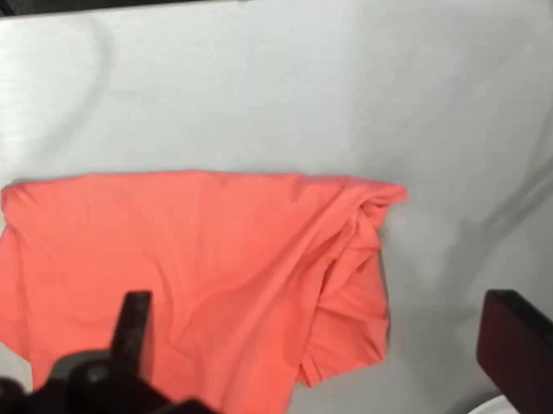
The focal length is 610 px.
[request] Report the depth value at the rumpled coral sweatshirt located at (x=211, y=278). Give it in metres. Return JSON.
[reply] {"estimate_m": 0.607}
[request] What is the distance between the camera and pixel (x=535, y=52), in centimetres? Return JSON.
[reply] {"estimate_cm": 61.2}
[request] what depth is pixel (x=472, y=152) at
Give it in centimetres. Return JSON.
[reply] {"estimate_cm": 62.8}
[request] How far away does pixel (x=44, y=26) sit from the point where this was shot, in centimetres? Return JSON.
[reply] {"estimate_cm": 54.7}
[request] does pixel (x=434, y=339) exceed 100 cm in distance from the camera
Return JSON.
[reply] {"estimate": false}
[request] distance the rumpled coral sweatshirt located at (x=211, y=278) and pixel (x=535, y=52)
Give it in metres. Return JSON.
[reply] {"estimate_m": 0.373}
